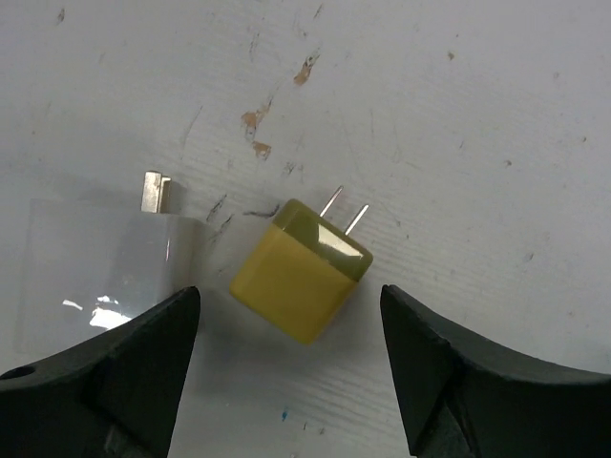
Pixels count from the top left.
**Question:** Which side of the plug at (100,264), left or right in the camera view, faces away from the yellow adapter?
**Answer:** Left.

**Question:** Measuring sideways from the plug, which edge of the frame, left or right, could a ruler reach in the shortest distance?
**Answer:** Left.

